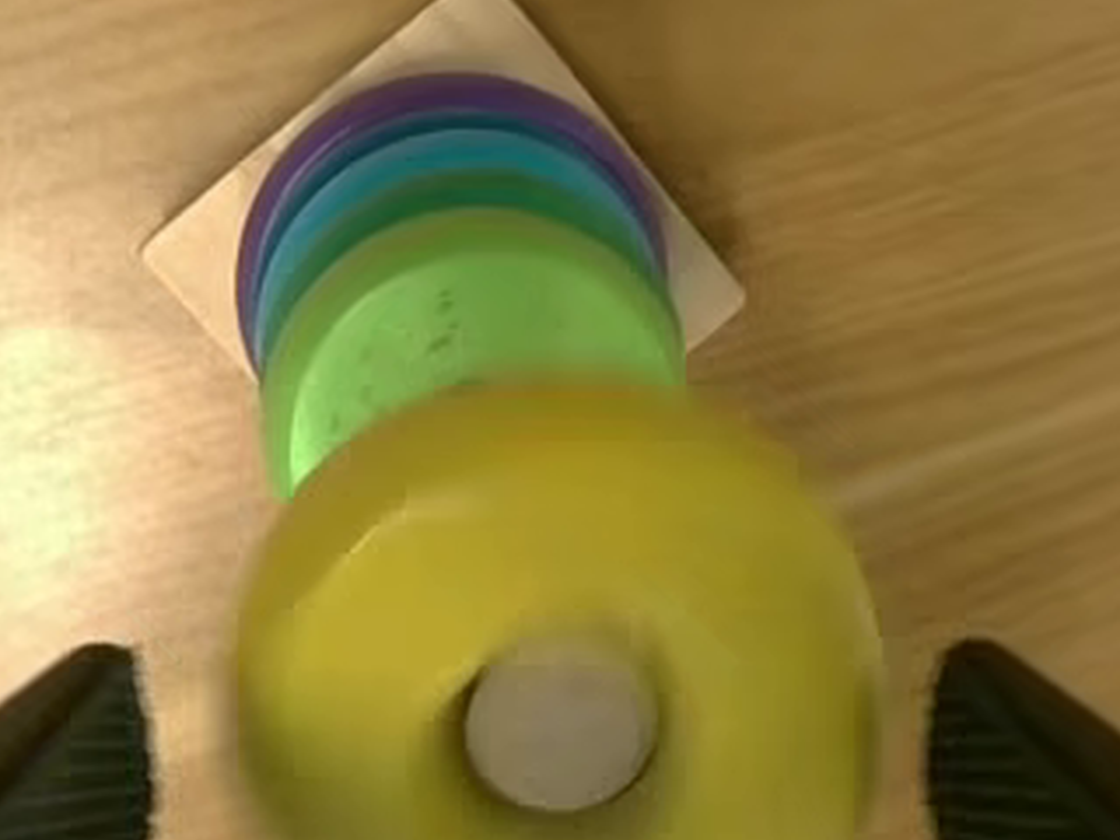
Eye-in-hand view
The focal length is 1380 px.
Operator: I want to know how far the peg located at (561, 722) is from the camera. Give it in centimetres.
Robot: I'd estimate 10.0 centimetres.
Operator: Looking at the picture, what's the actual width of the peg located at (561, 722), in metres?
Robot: Maybe 0.014 metres.
